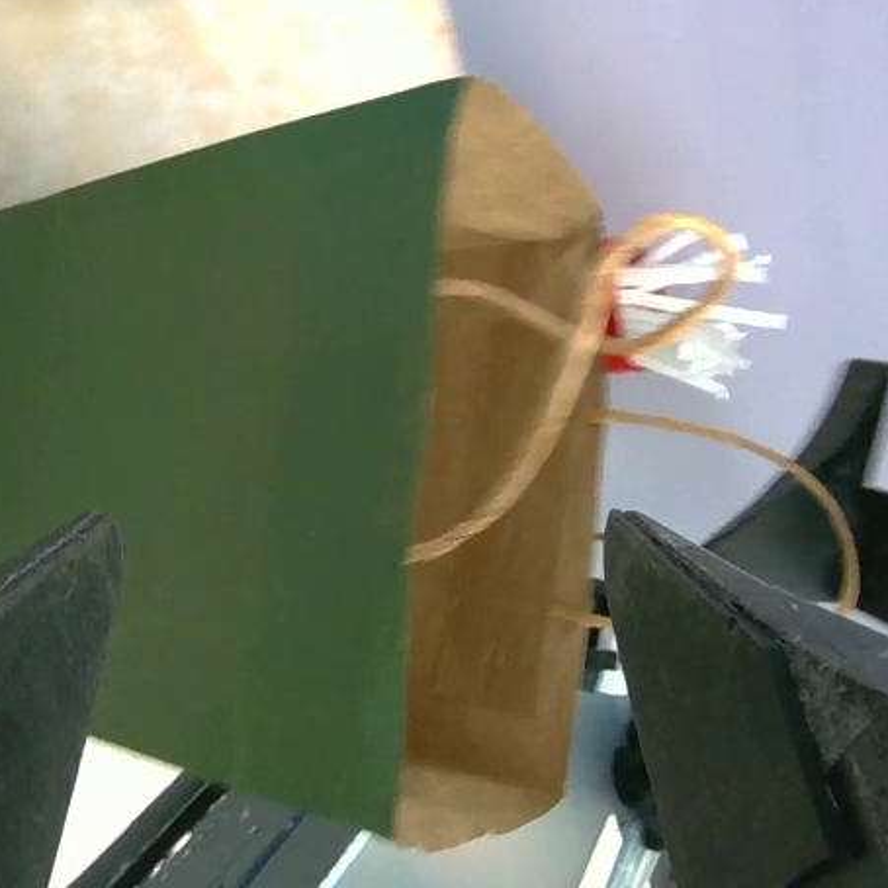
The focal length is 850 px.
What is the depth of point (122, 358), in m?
0.30
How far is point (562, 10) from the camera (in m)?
0.75
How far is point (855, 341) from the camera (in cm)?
73.1
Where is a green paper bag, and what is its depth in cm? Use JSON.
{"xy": [222, 380], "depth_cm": 26.1}
